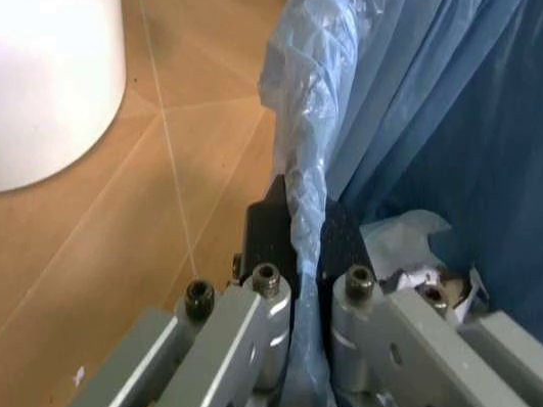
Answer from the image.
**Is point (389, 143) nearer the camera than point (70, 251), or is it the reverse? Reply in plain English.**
When point (389, 143) and point (70, 251) are compared by distance to the camera, the closer is point (389, 143).

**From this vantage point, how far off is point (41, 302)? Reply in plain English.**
Relative to the camera, point (41, 302) sits at a depth of 39.1 centimetres.

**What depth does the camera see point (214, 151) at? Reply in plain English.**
The depth of point (214, 151) is 53.4 centimetres.

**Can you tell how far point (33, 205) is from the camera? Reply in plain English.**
Looking through the camera, point (33, 205) is about 43.0 centimetres away.

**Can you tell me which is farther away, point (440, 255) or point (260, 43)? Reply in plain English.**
Of point (440, 255) and point (260, 43), the more remote from the camera is point (260, 43).

